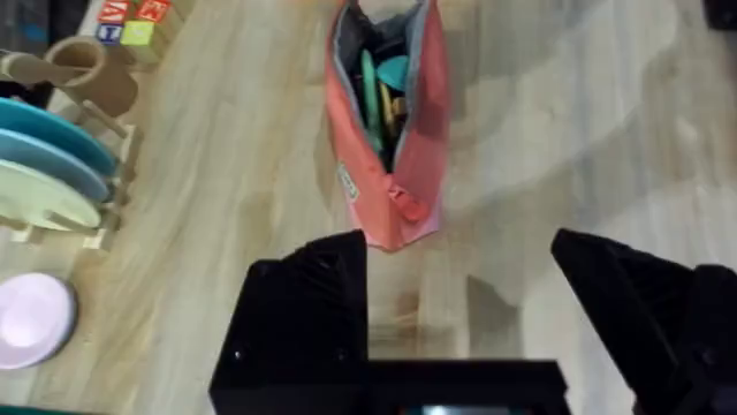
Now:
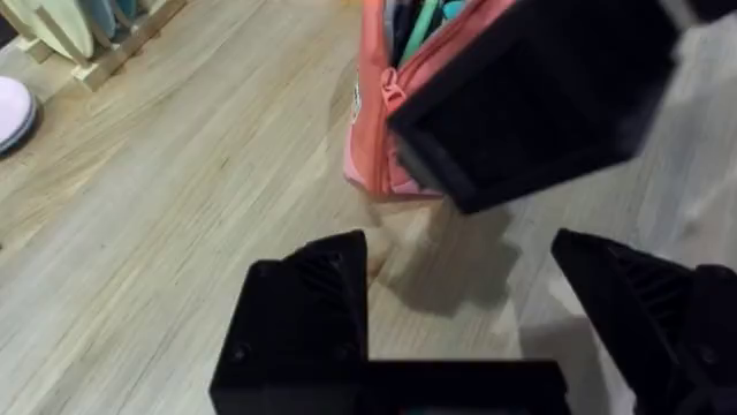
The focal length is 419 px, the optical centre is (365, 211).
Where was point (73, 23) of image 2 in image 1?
[78, 209]
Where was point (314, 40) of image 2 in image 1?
[277, 130]
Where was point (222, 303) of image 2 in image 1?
hidden
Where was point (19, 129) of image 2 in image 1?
[69, 319]
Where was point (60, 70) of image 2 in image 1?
[63, 244]
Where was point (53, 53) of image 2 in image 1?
[46, 230]
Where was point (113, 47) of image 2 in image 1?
[108, 207]
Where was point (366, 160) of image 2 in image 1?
[383, 234]
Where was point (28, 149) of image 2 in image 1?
[82, 327]
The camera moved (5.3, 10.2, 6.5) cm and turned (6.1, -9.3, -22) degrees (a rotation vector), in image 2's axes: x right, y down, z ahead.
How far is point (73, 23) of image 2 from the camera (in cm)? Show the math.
Match in image 1: (78, 209)
Lens distortion: small
Corrected for the turn = (78, 209) rotated by (-6.1, 9.3, 22) degrees = (180, 166)
Disparity in y = 166 − 23 = 143 px
Pixels from centre = 166 − 211 = -45 px
Depth = (focal length × move down − pixels from centre × move ahead) ÷ disparity = (419 × 10.2 − (-45) × 6.5) ÷ 143 = (4273.8 − (-292.5)) ÷ 143 = 4566.3 ÷ 143 = 31.9 cm
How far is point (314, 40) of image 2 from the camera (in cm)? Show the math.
Match in image 1: (277, 130)
Lens distortion: small
Corrected for the turn = (277, 130) rotated by (-6.1, 9.3, 22) degrees = (373, 162)
Disparity in y = 162 − 40 = 122 px
Pixels from centre = 162 − 211 = -49 px
Depth = (focal length × move down − pixels from centre × move ahead) ÷ disparity = (419 × 10.2 − (-49) × 6.5) ÷ 122 = (4273.8 − (-318.5)) ÷ 122 = 4592.3 ÷ 122 = 37.6 cm
